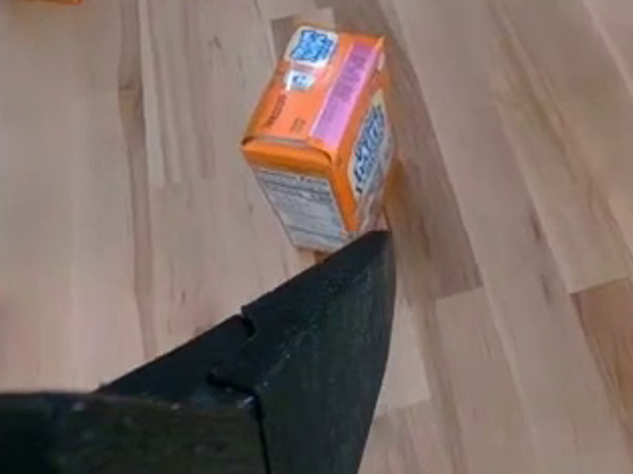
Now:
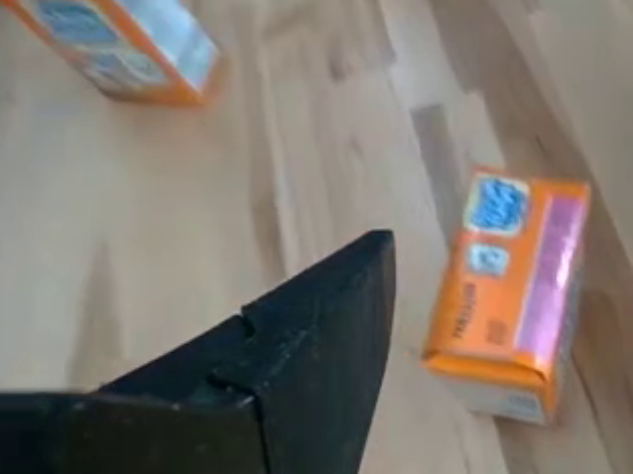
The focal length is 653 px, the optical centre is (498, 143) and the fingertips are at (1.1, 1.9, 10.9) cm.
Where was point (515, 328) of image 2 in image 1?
[312, 123]
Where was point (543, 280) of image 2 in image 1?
[338, 95]
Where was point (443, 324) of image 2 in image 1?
[259, 118]
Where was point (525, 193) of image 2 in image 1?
[334, 40]
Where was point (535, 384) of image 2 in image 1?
[323, 164]
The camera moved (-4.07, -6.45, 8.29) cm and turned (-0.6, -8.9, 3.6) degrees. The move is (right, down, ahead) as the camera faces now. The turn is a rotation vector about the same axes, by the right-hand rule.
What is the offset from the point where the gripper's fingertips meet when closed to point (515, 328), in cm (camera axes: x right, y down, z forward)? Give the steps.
Same point in image 1: (312, 123)
Lens distortion: small
Corrected for the turn = (312, 123) rotated by (0.6, 8.9, -3.6) degrees = (417, 125)
Shift in y = 125 - 328 = -203 px
Pixels from centre = 125 - 143 = -18 px
Depth = (focal length · move down - pixels from centre · move ahead) / shift = (653 · (-6.45) - (-18) · 8.29) / (-203) = (-4211.85 - (-149.22)) / (-203) = -4062.63 / (-203) = 20.0 cm
Right of the camera = (x - centre x) · depth / focal length = (515 - 498) · 20.0 / 653 = 0.5 cm
Down from the camera = (y - centre y) · depth / focal length = (328 - 143) · 20.0 / 653 = 5.7 cm
From the fingertips = (right, down, depth) - fingertips = (0.5, 5.7, 20.0) - (1.1, 1.9, 10.9) = (-0.6, 3.8, 9.1) cm
Between the fingers? no
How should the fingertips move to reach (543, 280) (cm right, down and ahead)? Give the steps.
Same point in image 1: (338, 95)
Lens distortion: small
Corrected for the turn = (338, 95) rotated by (0.6, 8.9, -3.6) degrees = (439, 96)
Shift in y = 96 - 280 = -184 px
Pixels from centre = 96 - 143 = -47 px
Depth = (focal length · move down - pixels from centre · move ahead) / shift = (653 · (-6.45) - (-47) · 8.29) / (-184) = (-4211.85 - (-389.63)) / (-184) = -3822.22 / (-184) = 20.8 cm
Right of the camera = (x - centre x) · depth / focal length = (543 - 498) · 20.8 / 653 = 1.4 cm
Down from the camera = (y - centre y) · depth / focal length = (280 - 143) · 20.8 / 653 = 4.4 cm
From the fingertips = (right, down, depth) - fingertips = (1.4, 4.4, 20.8) - (1.1, 1.9, 10.9) = (0.3, 2.5, 9.9) cm
Between the fingers? no
